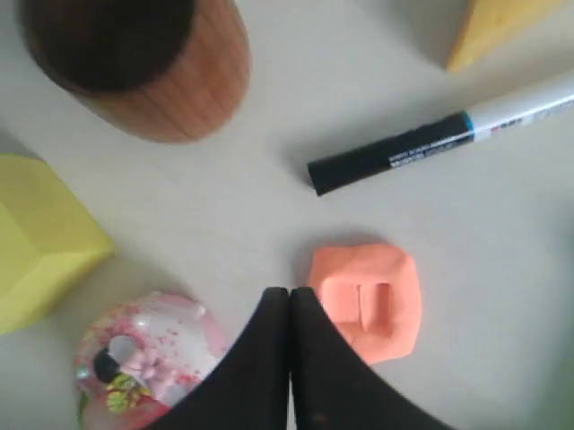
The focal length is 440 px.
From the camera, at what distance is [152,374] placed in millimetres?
184

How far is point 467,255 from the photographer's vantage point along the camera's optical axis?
215 mm

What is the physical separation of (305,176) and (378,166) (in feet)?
0.123

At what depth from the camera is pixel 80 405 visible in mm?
189

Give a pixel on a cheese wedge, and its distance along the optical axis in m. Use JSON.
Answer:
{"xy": [497, 22], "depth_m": 0.184}

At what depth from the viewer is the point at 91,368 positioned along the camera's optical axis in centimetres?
19.0

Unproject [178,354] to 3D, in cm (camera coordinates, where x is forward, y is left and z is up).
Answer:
(19.1, 4.6, -6.7)

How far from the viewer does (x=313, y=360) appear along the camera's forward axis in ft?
0.261

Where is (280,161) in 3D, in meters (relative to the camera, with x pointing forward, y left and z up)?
(0.225, 0.003, 0.019)

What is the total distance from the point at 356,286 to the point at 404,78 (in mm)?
104

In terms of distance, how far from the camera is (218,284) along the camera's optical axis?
0.229 metres

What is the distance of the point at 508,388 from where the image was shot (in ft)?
0.695

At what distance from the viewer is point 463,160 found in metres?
0.216

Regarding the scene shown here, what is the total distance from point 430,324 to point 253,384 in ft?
0.545

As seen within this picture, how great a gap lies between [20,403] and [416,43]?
0.921ft

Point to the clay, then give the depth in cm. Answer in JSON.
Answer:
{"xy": [368, 301], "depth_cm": 20.6}

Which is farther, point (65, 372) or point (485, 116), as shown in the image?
point (65, 372)
